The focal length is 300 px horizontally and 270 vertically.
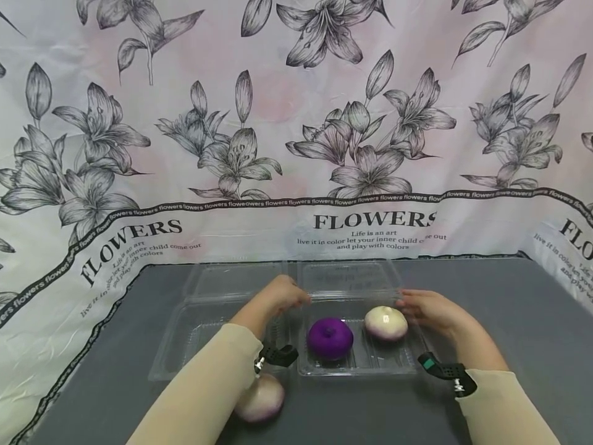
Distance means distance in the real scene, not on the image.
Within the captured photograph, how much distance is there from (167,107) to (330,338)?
21.97 inches

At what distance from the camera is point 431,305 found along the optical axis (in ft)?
1.664

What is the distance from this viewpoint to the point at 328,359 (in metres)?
0.525

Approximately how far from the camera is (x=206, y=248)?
0.774 meters

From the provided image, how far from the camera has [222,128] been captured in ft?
1.946

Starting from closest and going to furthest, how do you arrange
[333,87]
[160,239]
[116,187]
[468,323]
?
[468,323] < [333,87] < [116,187] < [160,239]

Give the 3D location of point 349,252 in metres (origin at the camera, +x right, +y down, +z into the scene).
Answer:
(0.139, 0.088, 0.780)

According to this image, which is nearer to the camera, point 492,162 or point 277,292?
point 277,292

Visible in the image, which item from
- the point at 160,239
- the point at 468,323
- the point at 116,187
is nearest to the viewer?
the point at 468,323

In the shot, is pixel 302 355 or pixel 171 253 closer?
pixel 302 355

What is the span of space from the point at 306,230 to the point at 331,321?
269 millimetres

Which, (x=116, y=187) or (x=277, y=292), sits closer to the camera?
(x=277, y=292)

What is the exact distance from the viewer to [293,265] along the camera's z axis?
0.713 meters

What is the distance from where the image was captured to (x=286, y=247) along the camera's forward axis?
0.770 meters

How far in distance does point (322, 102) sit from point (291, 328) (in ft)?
1.564

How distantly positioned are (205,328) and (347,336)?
0.308 m

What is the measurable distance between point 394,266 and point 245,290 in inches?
14.73

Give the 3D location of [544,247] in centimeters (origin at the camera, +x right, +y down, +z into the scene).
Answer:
(61.1, 6.8, 73.0)

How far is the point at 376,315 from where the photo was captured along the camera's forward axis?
56.0cm

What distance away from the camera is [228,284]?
75.6 cm

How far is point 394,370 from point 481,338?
16.2 centimetres

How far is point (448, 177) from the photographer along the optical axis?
66.0cm

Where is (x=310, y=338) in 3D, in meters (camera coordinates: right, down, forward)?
(0.026, 0.229, 0.531)
